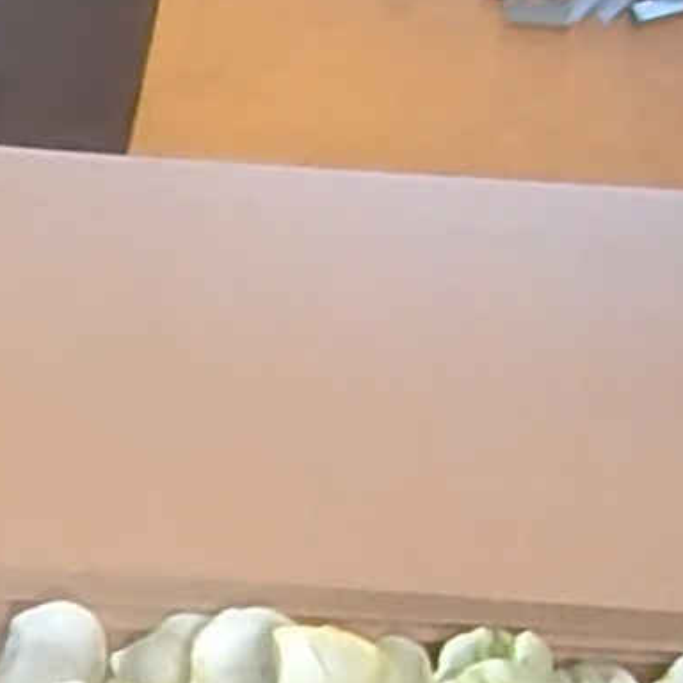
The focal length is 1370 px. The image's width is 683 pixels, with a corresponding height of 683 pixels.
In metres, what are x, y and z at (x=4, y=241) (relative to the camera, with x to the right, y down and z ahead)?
(-0.145, -0.043, 0.612)

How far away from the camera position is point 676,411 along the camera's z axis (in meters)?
0.55

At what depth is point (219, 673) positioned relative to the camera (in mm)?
536

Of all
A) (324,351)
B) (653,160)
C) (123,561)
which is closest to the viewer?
(123,561)

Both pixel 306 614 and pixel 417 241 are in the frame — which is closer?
pixel 306 614

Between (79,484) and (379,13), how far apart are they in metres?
0.33

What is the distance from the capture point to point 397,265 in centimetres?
59.5

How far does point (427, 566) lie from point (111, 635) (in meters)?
0.13

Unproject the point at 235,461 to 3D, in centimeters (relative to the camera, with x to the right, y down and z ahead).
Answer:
(-4.2, 4.8, 54.7)

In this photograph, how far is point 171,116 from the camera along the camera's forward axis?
27.83 inches

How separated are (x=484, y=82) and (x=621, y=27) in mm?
88

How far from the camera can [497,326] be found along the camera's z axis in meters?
0.57

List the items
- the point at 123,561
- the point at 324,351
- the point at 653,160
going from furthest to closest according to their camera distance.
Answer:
the point at 653,160, the point at 324,351, the point at 123,561

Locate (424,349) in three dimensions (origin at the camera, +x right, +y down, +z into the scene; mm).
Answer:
(34, 3, 568)

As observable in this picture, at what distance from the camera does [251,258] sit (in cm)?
60.1

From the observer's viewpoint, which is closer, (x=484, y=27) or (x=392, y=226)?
(x=392, y=226)

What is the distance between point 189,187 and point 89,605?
0.635 feet

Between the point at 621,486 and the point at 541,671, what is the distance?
79 mm

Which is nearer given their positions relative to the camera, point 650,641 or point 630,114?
point 650,641

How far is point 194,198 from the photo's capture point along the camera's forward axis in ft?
2.03

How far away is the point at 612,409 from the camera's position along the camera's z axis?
546 millimetres

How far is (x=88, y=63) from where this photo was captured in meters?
1.76

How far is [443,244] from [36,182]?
184 mm
